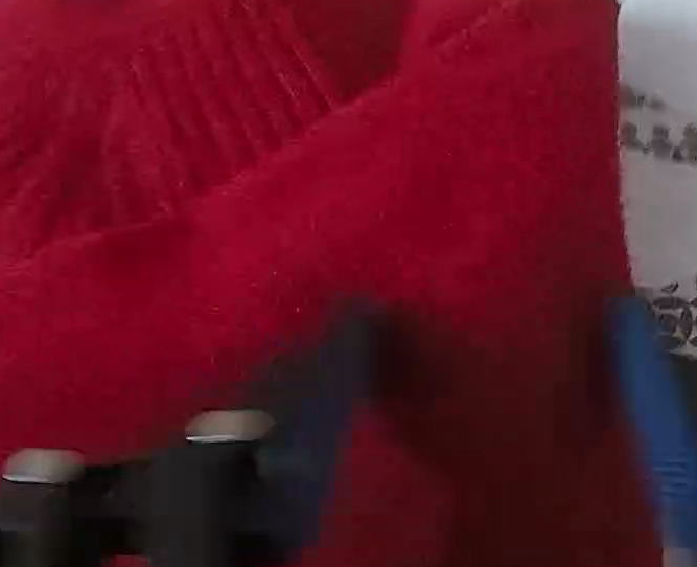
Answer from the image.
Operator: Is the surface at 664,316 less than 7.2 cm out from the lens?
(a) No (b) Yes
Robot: a
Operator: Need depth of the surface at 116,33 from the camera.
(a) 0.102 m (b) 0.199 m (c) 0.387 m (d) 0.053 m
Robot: b
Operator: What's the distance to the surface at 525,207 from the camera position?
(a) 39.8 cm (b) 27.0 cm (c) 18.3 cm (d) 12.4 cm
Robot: d
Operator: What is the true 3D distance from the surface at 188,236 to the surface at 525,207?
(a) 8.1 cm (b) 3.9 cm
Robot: a
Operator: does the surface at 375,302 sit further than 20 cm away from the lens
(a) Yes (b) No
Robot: b
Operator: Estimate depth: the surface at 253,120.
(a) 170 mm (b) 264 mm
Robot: a
